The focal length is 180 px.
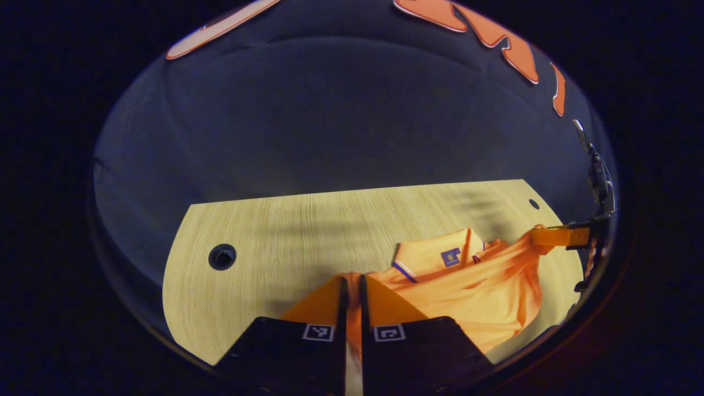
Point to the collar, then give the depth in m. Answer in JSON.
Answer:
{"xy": [440, 256], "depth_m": 0.241}

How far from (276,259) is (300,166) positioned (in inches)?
6.90

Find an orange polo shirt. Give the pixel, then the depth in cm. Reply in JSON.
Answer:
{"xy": [480, 286], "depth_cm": 18.0}

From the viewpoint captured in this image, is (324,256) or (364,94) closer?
(364,94)

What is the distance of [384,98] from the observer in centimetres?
20.8

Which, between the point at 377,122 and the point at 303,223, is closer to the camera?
the point at 377,122

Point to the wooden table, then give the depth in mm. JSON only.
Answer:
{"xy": [302, 231], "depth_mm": 280}

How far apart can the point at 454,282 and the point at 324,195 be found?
0.29 metres

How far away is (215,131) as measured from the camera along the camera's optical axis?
7.55 inches

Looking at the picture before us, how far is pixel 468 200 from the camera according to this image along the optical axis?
364 mm

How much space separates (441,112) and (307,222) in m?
0.31

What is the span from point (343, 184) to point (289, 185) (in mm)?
105

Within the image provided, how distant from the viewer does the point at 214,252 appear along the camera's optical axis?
22.2 centimetres

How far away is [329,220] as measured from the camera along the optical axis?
302mm

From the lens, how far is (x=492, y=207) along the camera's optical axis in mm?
346

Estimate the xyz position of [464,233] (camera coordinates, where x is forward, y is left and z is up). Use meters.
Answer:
(0.275, -0.208, -0.074)

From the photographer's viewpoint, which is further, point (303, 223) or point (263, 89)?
point (303, 223)

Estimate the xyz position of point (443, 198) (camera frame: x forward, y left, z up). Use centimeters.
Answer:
(36.7, -21.0, 0.1)

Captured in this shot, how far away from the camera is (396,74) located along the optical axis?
0.18 m

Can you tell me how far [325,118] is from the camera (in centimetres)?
22.5
